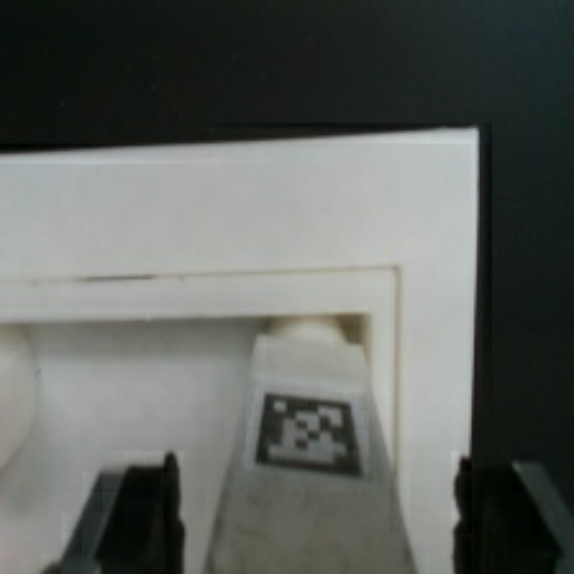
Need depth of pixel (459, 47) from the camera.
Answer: From where the picture was taken, pixel (459, 47) is about 5.2in away.
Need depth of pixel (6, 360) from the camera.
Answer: From where the picture was taken, pixel (6, 360) is about 5.2in away.
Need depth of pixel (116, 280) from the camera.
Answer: From where the picture was taken, pixel (116, 280) is about 4.6in away.
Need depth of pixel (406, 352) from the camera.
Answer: From where the picture was taken, pixel (406, 352) is about 4.6in away.
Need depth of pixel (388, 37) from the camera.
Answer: From where the picture was taken, pixel (388, 37) is about 5.3in away.
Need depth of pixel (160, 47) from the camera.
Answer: From where the picture was taken, pixel (160, 47) is about 5.4in away.
